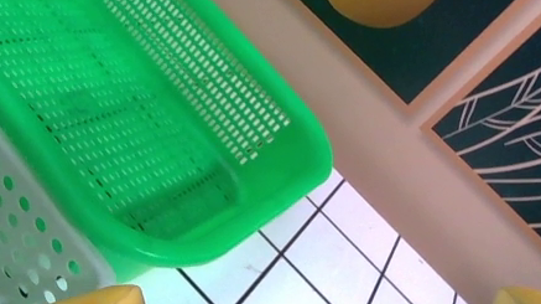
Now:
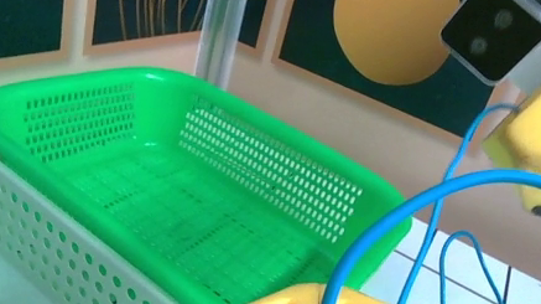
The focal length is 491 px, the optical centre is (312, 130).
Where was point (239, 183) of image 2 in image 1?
[159, 67]
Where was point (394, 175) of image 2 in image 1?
[321, 112]
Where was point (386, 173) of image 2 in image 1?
[315, 107]
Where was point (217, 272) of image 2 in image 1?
[106, 158]
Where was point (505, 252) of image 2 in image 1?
[399, 220]
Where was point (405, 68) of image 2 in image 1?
[373, 9]
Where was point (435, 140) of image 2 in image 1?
[374, 92]
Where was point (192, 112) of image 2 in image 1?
out of view
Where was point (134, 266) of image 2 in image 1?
[4, 131]
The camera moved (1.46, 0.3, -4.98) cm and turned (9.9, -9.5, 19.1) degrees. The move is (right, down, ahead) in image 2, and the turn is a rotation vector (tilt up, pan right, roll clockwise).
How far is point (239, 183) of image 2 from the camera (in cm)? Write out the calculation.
In image 1: (159, 67)
Lens distortion: small
With the camera's turn undone = (159, 67) rotated by (-9.9, 9.5, -19.1) degrees = (246, 190)
Parallax in x = 246 - 239 = 7 px, too small to triangulate
Estimated depth ≈ 57.8 cm
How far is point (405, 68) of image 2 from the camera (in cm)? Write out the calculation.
In image 1: (373, 9)
Lens distortion: small
With the camera's turn undone = (373, 9) rotated by (-9.9, 9.5, -19.1) degrees = (424, 66)
Parallax in x = 424 - 405 = 19 px
Pixels from centre = 424 - 312 = 112 px
Depth = (focal length × move right - pixels from centre × move ahead) / parallax = (491 × 1.46 - 112 × (-4.98)) / 19 = (716.86 - (-557.76)) / 19 = 1274.62 / 19 = 67.1 cm
